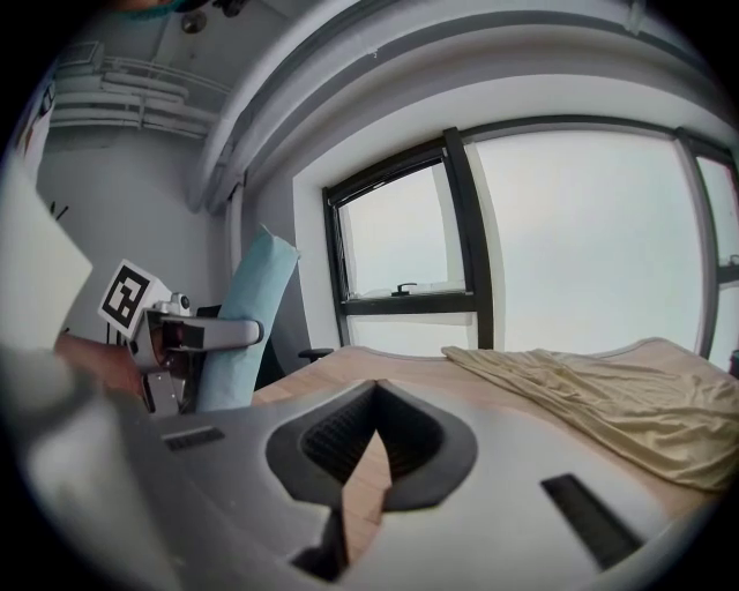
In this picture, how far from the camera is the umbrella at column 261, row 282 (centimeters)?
17.0cm, roughly.
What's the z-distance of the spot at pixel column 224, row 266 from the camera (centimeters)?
About 149.6cm.
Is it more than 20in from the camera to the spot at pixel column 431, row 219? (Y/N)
Y.
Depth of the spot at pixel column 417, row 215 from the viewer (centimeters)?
Roughly 96.2cm.
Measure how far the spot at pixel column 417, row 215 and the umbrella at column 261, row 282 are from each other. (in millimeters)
985mm or so.
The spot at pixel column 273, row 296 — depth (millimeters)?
About 180mm from the camera.
